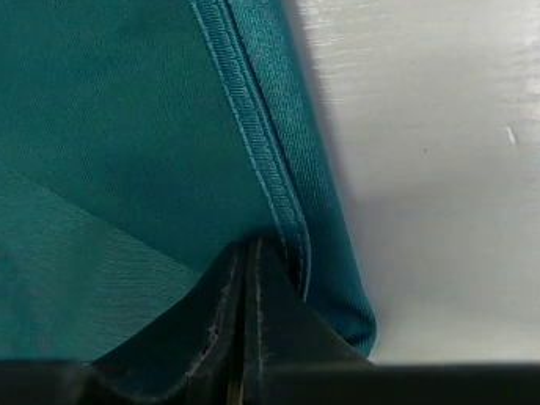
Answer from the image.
Q1. Next, the distance between the surface at (112, 377) and the surface at (391, 300).
A1. around 3.5 inches

Q2. Where along the depth axis is the surface at (112, 377), counting from the camera?
A2. around 2.9 inches

Q3. Roughly how far is the surface at (63, 256) from the surface at (498, 170) in the actual scene?
A3. around 4.6 inches

Q4. What distance is the surface at (88, 21) from the camera at?
A4. around 5.4 inches

Q5. I'm trying to figure out if the surface at (498, 170) or the surface at (63, 256) is closer to the camera. Which?
A5. the surface at (498, 170)

Q6. 8.7 inches — is the surface at (251, 223) closer than that to the camera? True or false?
A6. true

Q7. From the surface at (88, 21), how far is the surface at (335, 281)?
A7. around 3.2 inches

